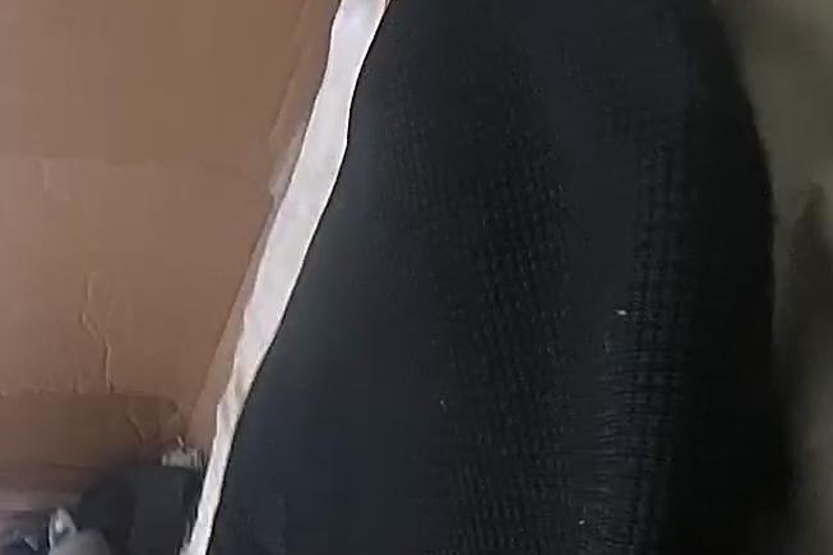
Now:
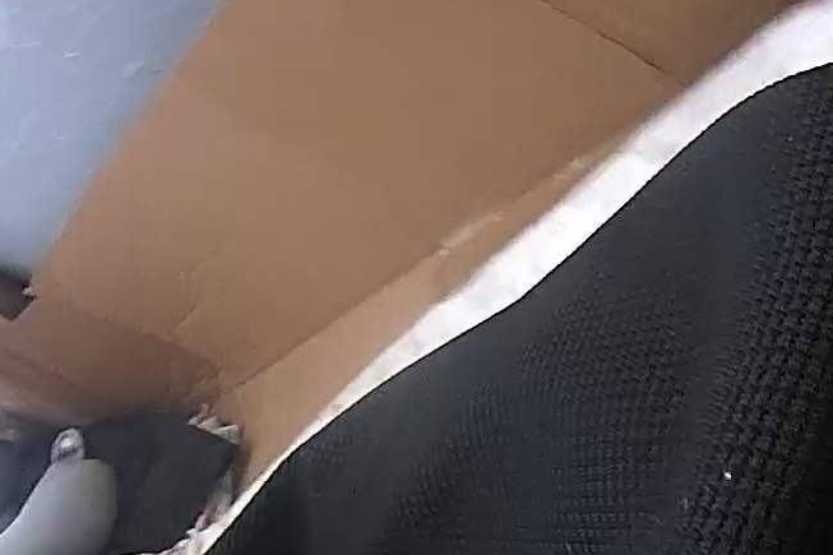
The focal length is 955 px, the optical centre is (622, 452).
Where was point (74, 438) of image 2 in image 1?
[63, 518]
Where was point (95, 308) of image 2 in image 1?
[22, 387]
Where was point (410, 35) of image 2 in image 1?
[92, 5]
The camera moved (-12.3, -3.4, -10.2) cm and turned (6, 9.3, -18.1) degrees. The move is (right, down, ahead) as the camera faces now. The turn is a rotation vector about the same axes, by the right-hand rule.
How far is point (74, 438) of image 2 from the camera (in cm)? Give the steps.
Match in image 1: (63, 518)
Lens distortion: too large to triangulate
Estimated depth ≈ 76.4 cm
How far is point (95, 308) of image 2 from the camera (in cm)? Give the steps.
Match in image 1: (22, 387)
Lens distortion: too large to triangulate
Estimated depth ≈ 68.0 cm
